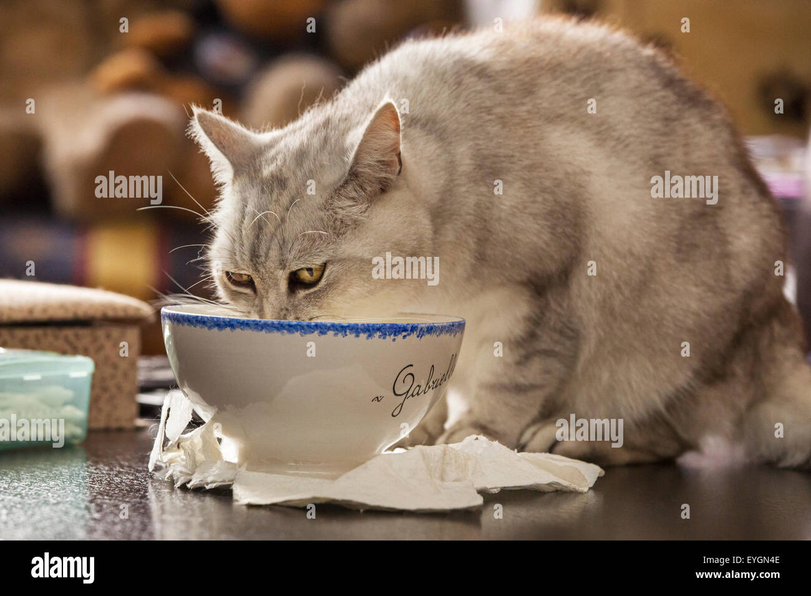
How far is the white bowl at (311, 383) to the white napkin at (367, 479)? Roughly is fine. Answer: about 5 centimeters
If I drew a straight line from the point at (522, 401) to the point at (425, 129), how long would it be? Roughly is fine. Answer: about 19 centimeters
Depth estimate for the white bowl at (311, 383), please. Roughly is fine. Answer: about 60 centimeters
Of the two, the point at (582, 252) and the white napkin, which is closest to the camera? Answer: the white napkin
